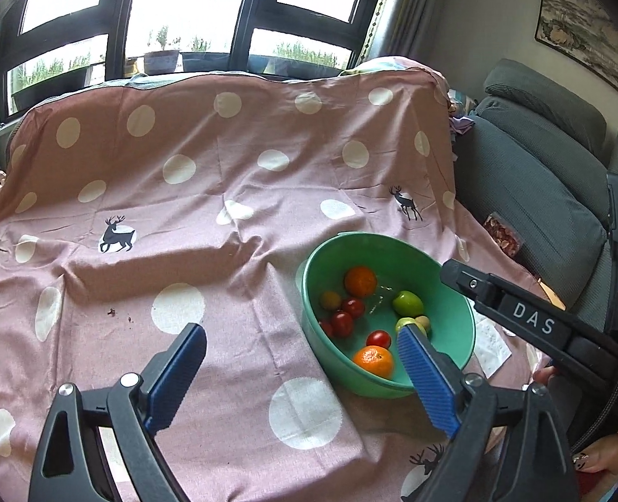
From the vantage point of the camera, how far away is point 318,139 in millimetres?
564

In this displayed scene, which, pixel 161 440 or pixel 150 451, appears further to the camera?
pixel 161 440

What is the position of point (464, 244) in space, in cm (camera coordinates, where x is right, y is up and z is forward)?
(36.7, 1.6, 52.7)

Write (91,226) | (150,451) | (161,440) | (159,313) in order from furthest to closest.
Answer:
(91,226) → (159,313) → (161,440) → (150,451)

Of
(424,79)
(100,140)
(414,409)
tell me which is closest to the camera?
(414,409)

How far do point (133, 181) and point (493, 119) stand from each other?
3.641ft

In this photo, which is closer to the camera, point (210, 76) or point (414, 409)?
point (414, 409)

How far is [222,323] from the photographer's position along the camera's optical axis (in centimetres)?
26.6

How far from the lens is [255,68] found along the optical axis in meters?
1.024

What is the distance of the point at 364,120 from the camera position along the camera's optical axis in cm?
56.8

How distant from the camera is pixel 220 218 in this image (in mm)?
377

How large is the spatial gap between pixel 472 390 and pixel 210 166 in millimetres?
506

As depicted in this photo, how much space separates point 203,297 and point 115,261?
0.409 ft

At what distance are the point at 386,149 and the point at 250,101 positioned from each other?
34.2cm

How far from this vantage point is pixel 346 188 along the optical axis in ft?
1.795

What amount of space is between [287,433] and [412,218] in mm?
492

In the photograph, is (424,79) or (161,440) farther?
(424,79)

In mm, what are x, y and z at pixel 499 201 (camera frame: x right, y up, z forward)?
(535, 141, 568)

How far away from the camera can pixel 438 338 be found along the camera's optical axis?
0.940 feet

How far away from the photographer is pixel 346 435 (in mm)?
174

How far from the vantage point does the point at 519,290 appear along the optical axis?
83mm

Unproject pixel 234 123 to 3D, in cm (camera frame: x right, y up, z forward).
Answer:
(-16.1, 27.8, 49.5)

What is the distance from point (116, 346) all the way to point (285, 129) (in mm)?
533
